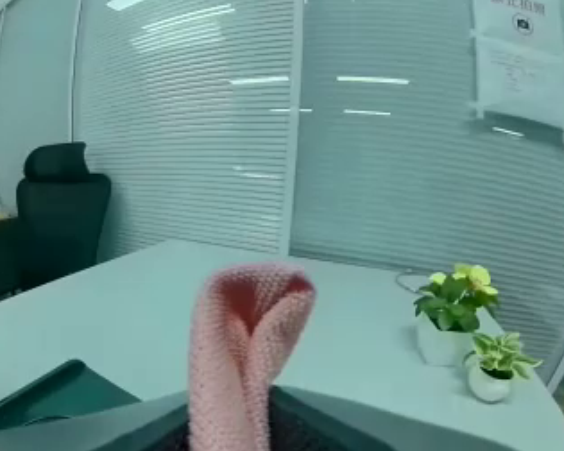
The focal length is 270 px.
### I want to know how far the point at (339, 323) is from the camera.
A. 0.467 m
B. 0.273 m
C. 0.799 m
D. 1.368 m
A.

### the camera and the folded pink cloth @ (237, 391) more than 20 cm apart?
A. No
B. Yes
A.

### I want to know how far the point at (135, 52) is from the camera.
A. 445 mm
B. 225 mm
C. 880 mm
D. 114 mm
C.

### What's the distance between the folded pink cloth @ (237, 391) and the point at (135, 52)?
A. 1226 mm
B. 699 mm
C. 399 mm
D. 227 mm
A.

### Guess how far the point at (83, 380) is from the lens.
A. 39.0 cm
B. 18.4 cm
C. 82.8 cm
B.

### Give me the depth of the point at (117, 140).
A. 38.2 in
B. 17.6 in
A.

